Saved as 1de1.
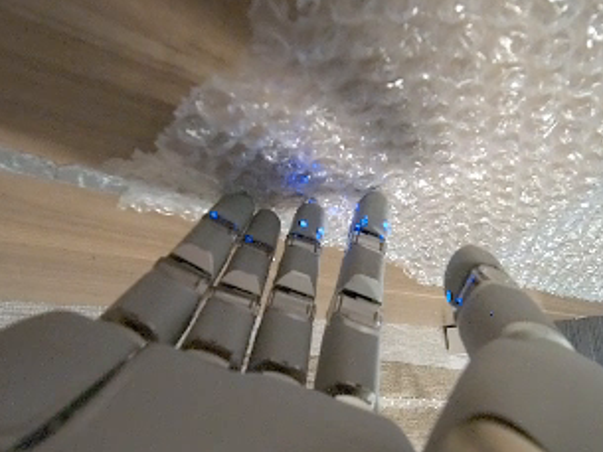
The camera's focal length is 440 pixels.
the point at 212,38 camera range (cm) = 10.8
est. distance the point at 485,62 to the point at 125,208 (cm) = 15.7
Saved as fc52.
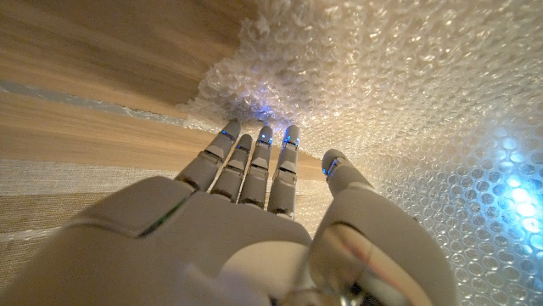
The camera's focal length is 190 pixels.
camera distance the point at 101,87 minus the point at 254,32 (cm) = 3.7
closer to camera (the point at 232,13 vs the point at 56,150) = point at 232,13
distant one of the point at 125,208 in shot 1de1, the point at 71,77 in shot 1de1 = point at 125,208 in shot 1de1
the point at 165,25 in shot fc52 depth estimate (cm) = 8.5
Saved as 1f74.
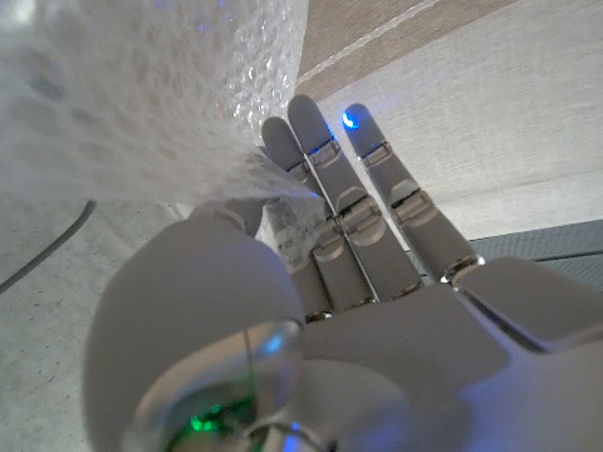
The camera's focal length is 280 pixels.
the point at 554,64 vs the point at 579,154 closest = point at 554,64
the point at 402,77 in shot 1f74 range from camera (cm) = 55.2
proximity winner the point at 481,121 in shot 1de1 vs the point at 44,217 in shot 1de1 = point at 481,121 in shot 1de1
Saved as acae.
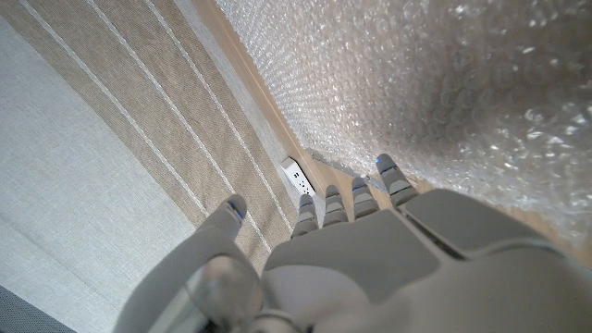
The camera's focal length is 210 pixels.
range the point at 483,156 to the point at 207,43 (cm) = 67.0
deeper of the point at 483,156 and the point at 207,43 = point at 207,43
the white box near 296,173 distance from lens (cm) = 69.4
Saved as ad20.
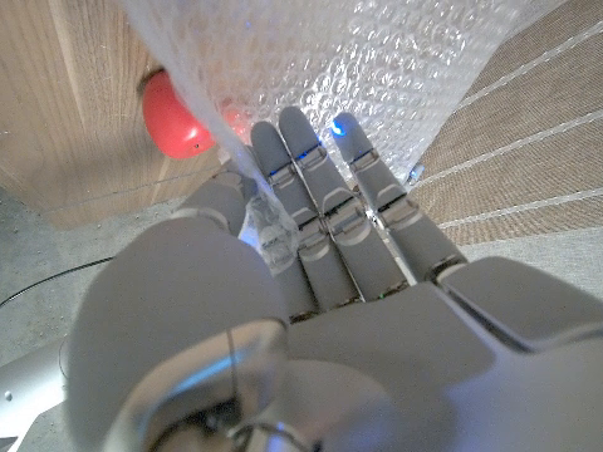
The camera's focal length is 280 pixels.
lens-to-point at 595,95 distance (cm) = 44.0
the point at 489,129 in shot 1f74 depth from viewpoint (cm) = 58.4
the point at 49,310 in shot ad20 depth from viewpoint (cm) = 69.4
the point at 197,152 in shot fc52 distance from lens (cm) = 27.9
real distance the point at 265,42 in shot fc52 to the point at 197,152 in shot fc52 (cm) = 22.0
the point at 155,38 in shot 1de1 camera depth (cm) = 10.8
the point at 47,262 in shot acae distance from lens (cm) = 56.9
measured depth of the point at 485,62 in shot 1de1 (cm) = 11.3
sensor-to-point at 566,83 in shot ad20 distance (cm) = 46.1
